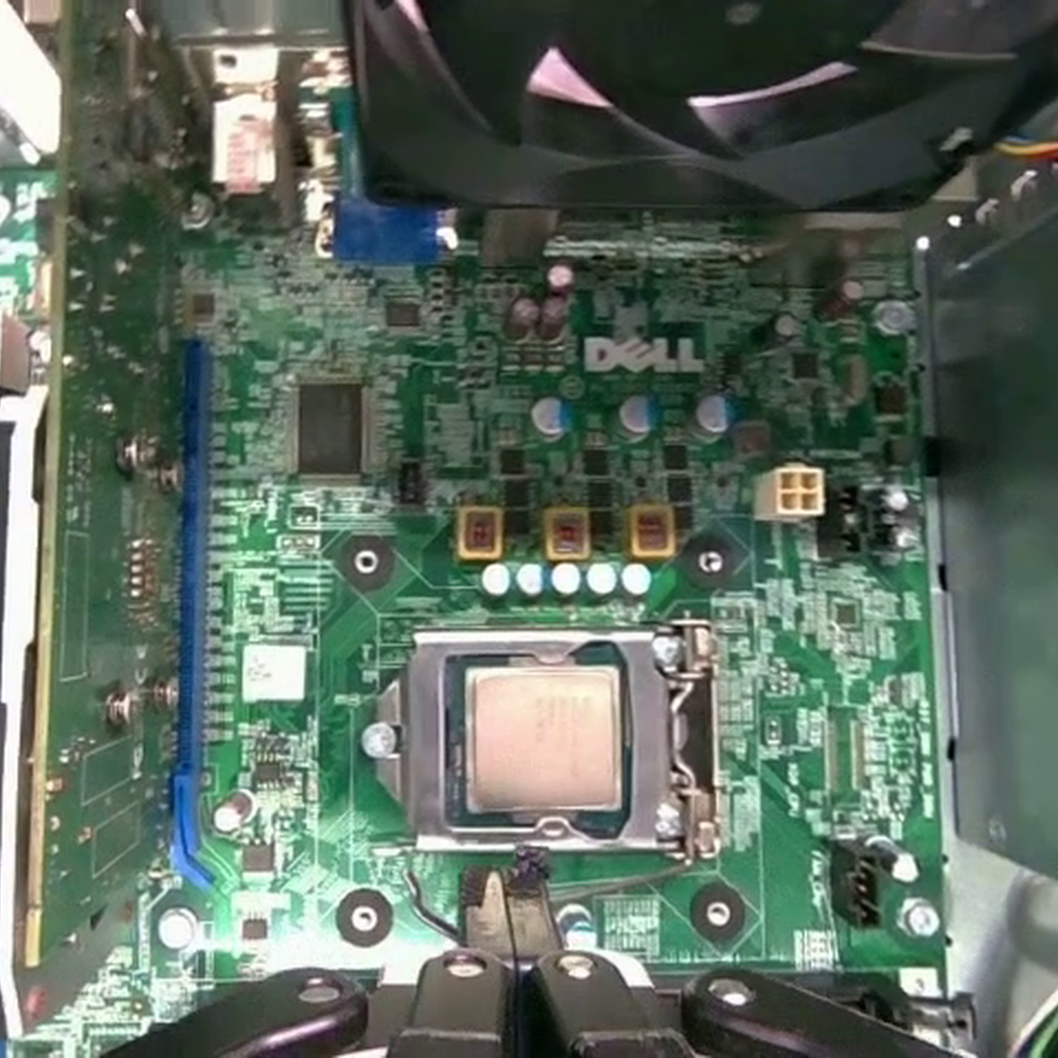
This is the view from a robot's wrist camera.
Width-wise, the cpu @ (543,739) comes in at 3.2 cm.
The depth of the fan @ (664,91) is 11.5 cm.
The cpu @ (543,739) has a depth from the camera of 18.2 cm.
